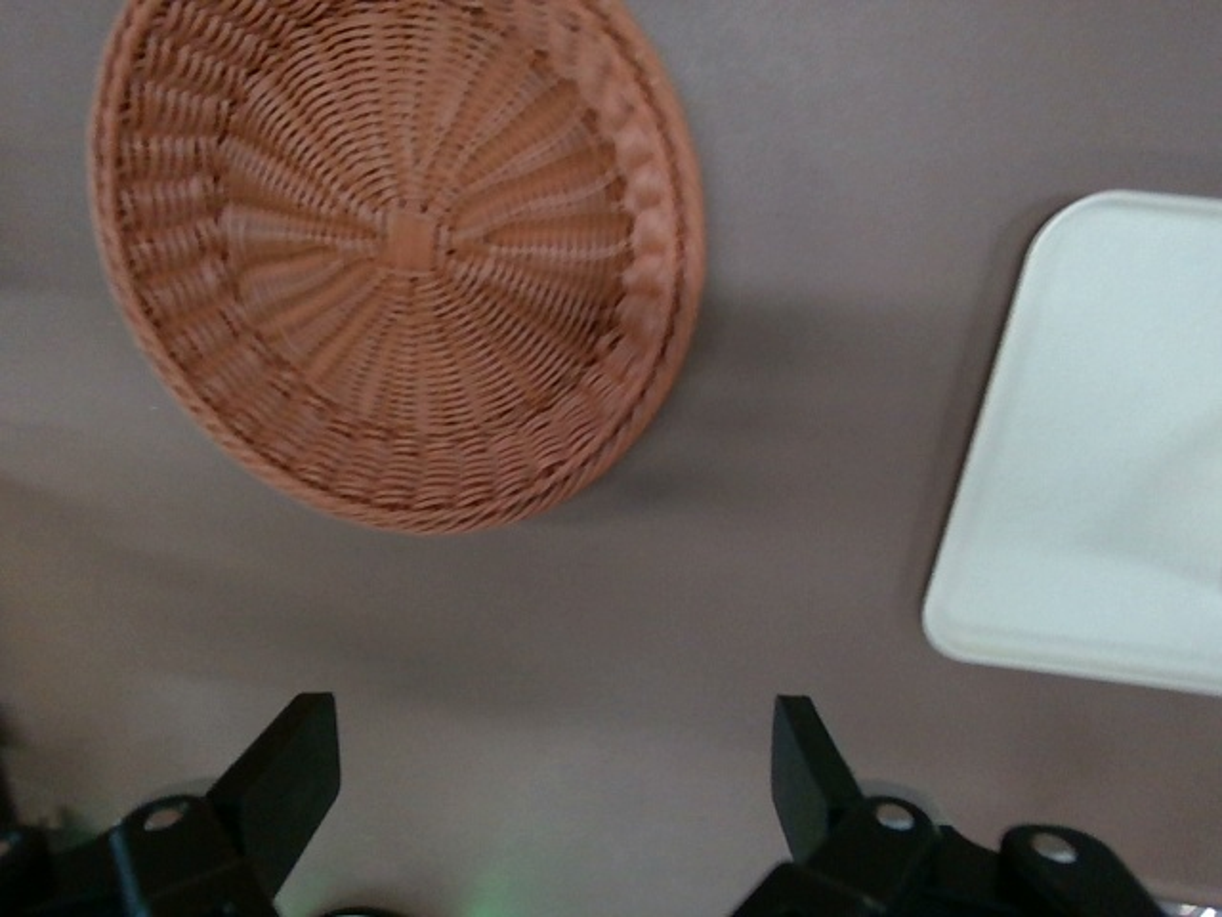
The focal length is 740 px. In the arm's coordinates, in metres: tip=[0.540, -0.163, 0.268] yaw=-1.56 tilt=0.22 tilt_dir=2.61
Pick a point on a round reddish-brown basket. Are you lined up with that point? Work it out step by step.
Round reddish-brown basket: pixel (401, 228)
Where the gripper would land: (636, 428)
Error right in the image ≈ -0.127 m
Error up in the image ≈ 0.091 m
Image right, in the arm's axes = (cos(yaw), sin(yaw)) = (cos(-1.56), sin(-1.56)) = (0.011, -1.000)
Image up, in the arm's axes = (-sin(yaw), cos(yaw)) = (1.000, 0.011)
Move = error right × image right + error up × image up = -0.127 × (0.011, -1.000) + 0.091 × (1.000, 0.011) = (0.090, 0.128) m
New position = tip + move = (0.540, -0.163) + (0.090, 0.128) = (0.630, -0.035) m
Distance to move = √(0.090² + 0.128²) = 0.156 m
Lined up (within 0.02 m)? 0.156 ≥ 0.02, so no
